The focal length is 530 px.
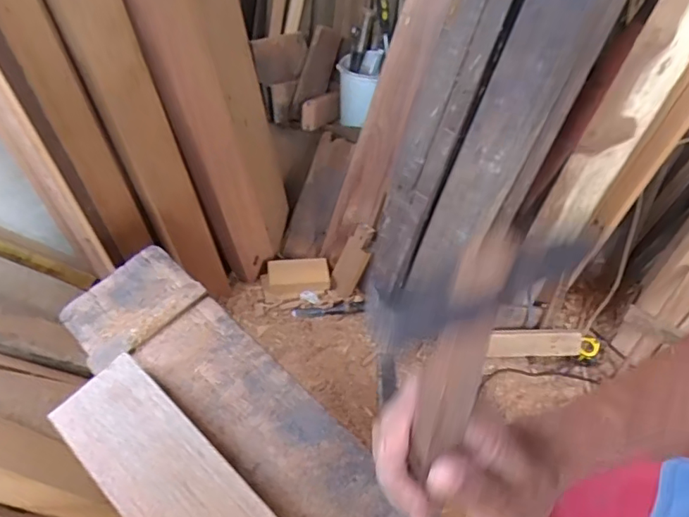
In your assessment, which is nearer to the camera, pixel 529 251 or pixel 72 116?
pixel 72 116

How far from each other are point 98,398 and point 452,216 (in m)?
0.822

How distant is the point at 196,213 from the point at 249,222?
18.7 cm

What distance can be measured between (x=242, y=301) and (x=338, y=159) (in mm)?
453

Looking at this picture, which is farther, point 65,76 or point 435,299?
point 435,299

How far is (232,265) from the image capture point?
1381mm

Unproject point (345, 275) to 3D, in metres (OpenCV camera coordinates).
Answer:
(0.003, 0.044, 1.406)

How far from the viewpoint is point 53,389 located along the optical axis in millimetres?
994

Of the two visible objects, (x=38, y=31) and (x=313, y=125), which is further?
(x=313, y=125)

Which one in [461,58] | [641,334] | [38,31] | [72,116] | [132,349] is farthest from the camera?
[641,334]

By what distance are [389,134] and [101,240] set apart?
25.57 inches

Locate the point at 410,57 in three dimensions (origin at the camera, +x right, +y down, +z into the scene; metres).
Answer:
(0.138, -0.422, 1.113)

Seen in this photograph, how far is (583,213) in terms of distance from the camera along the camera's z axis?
4.035 ft

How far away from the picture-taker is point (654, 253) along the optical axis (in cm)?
147.7

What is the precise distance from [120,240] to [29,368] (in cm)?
29.6

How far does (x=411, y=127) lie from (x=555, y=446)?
893 millimetres

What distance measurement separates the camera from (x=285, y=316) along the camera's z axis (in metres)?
1.383

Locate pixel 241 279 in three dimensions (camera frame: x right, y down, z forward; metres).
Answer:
(-0.274, 0.056, 1.420)

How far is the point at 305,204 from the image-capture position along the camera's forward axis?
1.471m

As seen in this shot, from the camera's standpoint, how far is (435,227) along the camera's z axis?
4.105ft

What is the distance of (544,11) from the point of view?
0.895 metres

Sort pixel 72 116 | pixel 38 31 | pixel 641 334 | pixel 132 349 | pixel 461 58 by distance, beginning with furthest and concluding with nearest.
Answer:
pixel 641 334
pixel 461 58
pixel 72 116
pixel 38 31
pixel 132 349

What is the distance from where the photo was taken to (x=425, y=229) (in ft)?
4.143
